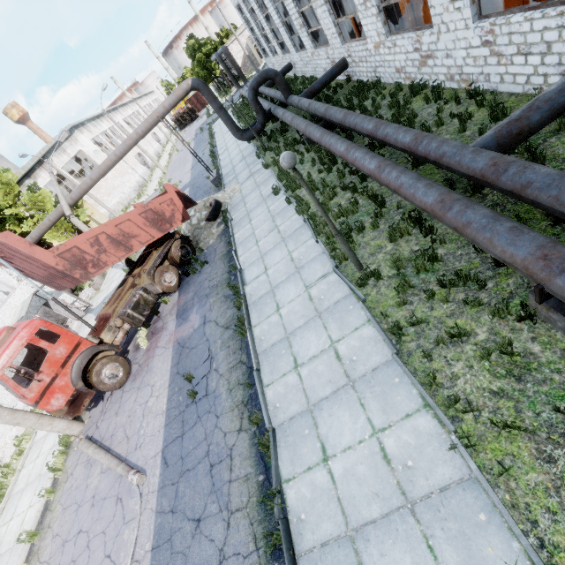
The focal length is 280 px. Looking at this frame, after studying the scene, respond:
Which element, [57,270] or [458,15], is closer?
[458,15]

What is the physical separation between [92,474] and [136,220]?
8955mm

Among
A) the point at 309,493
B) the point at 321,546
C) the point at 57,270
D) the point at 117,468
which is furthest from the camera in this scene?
the point at 57,270

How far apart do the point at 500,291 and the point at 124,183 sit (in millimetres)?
42999

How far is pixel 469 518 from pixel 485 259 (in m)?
4.22

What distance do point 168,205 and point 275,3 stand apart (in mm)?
17447

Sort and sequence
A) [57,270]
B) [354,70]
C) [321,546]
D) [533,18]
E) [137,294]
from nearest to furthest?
1. [321,546]
2. [533,18]
3. [57,270]
4. [137,294]
5. [354,70]

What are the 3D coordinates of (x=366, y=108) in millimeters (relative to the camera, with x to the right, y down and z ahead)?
(3605, -7454, 12078)

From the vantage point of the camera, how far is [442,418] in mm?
4246

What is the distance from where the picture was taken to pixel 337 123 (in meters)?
10.9

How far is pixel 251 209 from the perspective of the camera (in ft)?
44.5

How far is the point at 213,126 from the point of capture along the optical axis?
122ft

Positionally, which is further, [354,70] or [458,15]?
[354,70]

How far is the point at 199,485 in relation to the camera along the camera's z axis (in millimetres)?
6215

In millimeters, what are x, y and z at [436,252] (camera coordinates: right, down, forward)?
(3163, -607, 5801)

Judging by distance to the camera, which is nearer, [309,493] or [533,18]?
[309,493]

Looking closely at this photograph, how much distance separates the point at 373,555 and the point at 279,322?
16.0 ft

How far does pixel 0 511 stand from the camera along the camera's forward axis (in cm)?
1041

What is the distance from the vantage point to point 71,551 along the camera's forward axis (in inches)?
287

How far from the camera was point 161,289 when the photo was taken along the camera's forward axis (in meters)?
12.3

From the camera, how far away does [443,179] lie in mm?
6703

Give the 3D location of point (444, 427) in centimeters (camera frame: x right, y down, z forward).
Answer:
(246, 220, 429)

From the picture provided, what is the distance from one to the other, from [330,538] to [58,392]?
30.3ft
